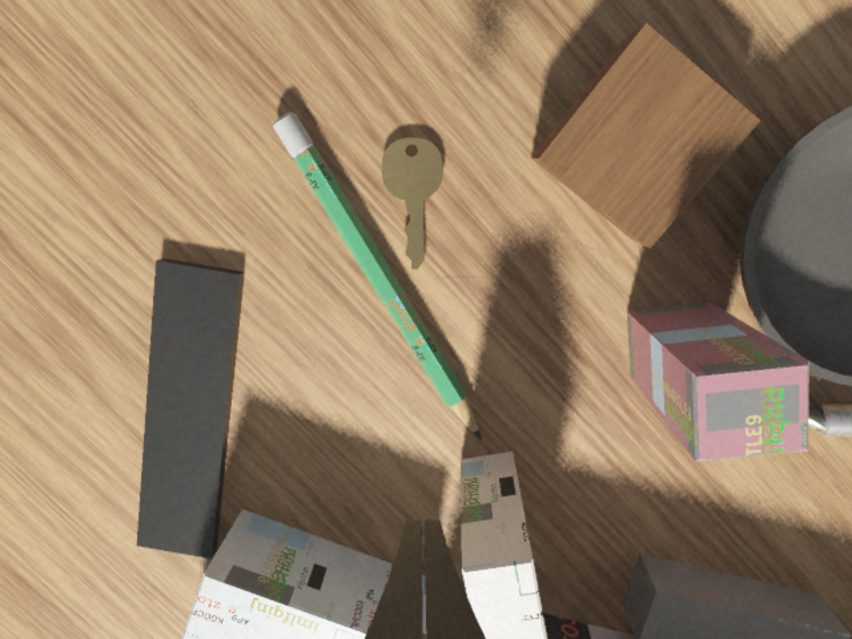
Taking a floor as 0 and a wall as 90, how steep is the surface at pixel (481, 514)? about 90°
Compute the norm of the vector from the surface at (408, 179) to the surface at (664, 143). about 3.2 inches
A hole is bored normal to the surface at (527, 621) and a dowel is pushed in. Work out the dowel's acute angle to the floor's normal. about 0°
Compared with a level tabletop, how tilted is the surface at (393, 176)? about 0°
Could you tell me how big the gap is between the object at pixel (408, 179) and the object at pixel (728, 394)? about 2.8 inches
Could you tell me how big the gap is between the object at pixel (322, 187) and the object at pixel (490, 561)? about 0.3 inches
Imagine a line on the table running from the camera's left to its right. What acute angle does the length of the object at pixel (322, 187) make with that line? about 59°
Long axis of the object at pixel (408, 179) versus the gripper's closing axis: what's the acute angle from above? about 90°
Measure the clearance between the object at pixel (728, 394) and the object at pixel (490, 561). about 2.0 inches
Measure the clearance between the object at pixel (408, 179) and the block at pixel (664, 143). about 1.1 inches
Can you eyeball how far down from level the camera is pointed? about 76°
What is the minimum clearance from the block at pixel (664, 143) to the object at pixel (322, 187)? about 2.3 inches
